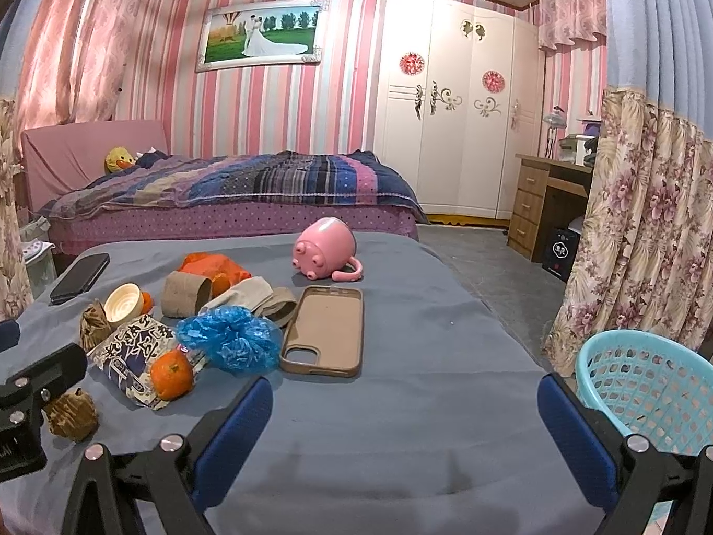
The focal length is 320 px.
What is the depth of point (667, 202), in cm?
70.9
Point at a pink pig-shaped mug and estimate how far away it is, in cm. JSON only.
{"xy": [325, 248], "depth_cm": 42.0}
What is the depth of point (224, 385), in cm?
23.3
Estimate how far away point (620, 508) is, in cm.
4.2
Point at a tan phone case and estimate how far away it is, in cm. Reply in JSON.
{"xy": [328, 324], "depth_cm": 33.4}
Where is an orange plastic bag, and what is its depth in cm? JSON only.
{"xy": [206, 265], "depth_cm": 40.5}
